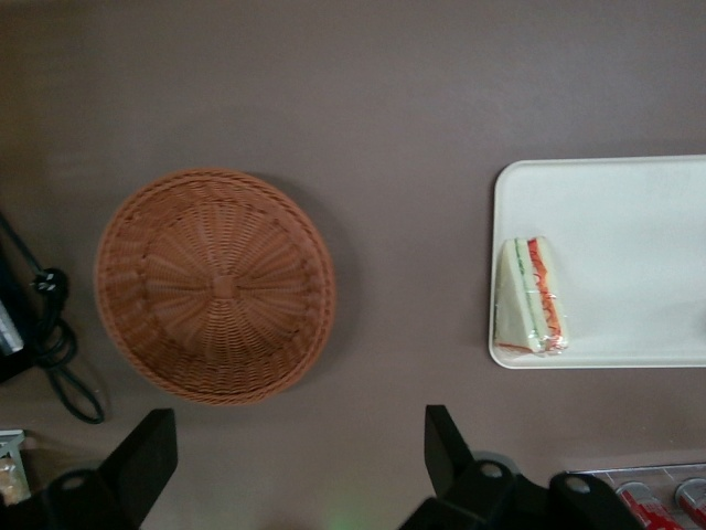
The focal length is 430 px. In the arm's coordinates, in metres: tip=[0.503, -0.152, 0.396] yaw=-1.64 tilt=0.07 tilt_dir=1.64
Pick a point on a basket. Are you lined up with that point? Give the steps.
Basket: pixel (215, 285)
Where the gripper would land: (364, 258)
Offset right in the image ≈ -0.191 m
Offset up in the image ≈ -0.034 m
Image right, in the arm's axes = (cos(yaw), sin(yaw)) = (cos(-1.64), sin(-1.64)) = (-0.069, -0.998)
Image up, in the arm's axes = (-sin(yaw), cos(yaw)) = (0.998, -0.069)
Move = offset right * image right + offset up * image up = -0.191 * (-0.069, -0.998) + (-0.034) * (0.998, -0.069) = (-0.021, 0.193) m
Goal = tip + move = (0.503, -0.152) + (-0.021, 0.193) = (0.482, 0.041) m
Distance to move = sqrt((-0.021)^2 + 0.193^2) = 0.194 m
Lined up (within 0.02 m)? 0.194 >= 0.02, so no
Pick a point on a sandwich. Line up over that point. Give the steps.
Sandwich: pixel (530, 297)
Where the gripper would land: (364, 258)
Offset right in the image ≈ 0.192 m
Offset up in the image ≈ -0.038 m
Image right, in the arm's axes = (cos(yaw), sin(yaw)) = (cos(-1.64), sin(-1.64)) = (-0.069, -0.998)
Image up, in the arm's axes = (-sin(yaw), cos(yaw)) = (0.998, -0.069)
Move = offset right * image right + offset up * image up = 0.192 * (-0.069, -0.998) + (-0.038) * (0.998, -0.069) = (-0.051, -0.189) m
Goal = tip + move = (0.503, -0.152) + (-0.051, -0.189) = (0.452, -0.341) m
Distance to move = sqrt((-0.051)^2 + (-0.189)^2) = 0.196 m
Lined up to begin with (within 0.02 m)? 0.196 >= 0.02, so no
